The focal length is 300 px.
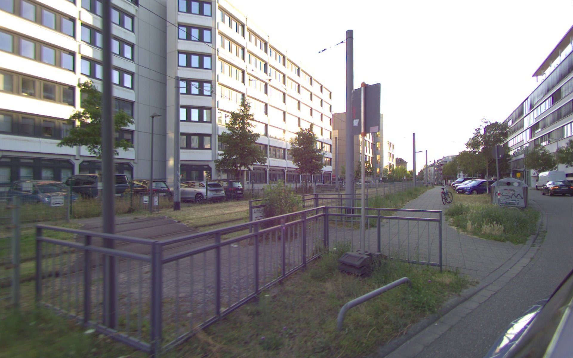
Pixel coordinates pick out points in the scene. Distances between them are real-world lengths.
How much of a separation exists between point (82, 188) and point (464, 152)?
42.3 m

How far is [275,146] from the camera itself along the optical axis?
49.2 meters

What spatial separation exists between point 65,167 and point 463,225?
32096mm

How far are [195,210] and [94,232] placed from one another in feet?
20.9

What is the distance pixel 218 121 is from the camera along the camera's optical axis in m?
38.1

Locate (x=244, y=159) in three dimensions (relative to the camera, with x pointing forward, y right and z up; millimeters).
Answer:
(24043, -3060, 1252)

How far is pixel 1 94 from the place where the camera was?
23.5 metres

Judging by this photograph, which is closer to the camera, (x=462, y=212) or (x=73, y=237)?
(x=73, y=237)

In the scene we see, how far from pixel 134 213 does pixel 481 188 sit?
28628 millimetres

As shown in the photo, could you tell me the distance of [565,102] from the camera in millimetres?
47873

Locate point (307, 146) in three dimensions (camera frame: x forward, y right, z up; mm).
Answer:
(37187, 3160, 3478)

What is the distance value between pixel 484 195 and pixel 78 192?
26.2 meters

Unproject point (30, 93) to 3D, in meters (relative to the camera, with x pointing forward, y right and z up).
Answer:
(26.34, -22.41, 7.01)

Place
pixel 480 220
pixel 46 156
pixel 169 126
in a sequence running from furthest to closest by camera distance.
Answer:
pixel 169 126 → pixel 46 156 → pixel 480 220

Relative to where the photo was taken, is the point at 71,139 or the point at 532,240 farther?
the point at 71,139

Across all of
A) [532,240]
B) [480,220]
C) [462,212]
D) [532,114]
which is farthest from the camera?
[532,114]

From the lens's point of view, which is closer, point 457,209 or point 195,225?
point 195,225

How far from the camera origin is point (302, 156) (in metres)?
36.8

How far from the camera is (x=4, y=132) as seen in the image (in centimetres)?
2372

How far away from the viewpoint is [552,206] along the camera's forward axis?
16.4 meters

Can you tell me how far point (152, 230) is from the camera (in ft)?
28.6

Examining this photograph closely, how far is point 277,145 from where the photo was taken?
49.0m

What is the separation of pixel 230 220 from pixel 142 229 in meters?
2.83
